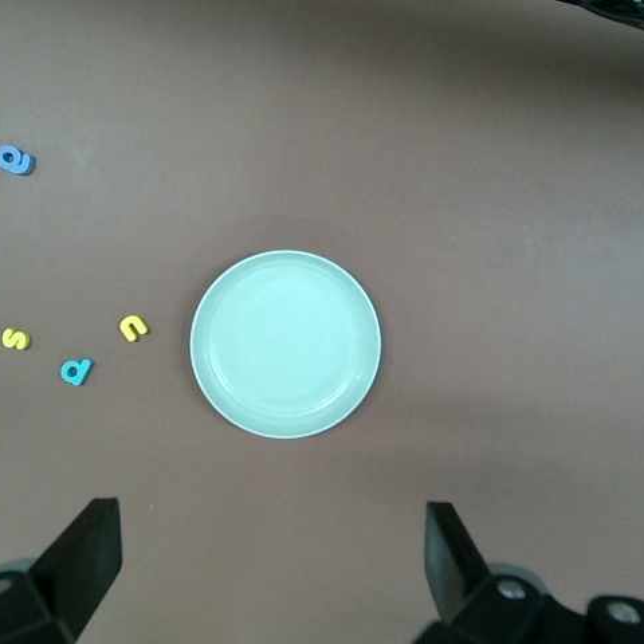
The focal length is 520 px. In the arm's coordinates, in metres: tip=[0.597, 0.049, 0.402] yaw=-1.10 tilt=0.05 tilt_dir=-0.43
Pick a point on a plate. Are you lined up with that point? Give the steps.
Plate: at (286, 328)
Going straight down, the gripper lands at: (285, 347)
Error right in the image ≈ 0.002 m
Error up in the image ≈ 0.021 m
Image right, in the arm's axes = (cos(yaw), sin(yaw)) = (cos(-1.10), sin(-1.10)) = (0.454, -0.891)
Image up, in the arm's axes = (-sin(yaw), cos(yaw)) = (0.891, 0.454)
Move = error right * image right + error up * image up = 0.002 * (0.454, -0.891) + 0.021 * (0.891, 0.454) = (0.020, 0.008) m
Goal = tip + move = (0.597, 0.049) + (0.020, 0.008) = (0.617, 0.057) m
Length of the move = sqrt(0.020^2 + 0.008^2) = 0.022 m
Lined up (within 0.02 m)? 0.022 >= 0.02, so no
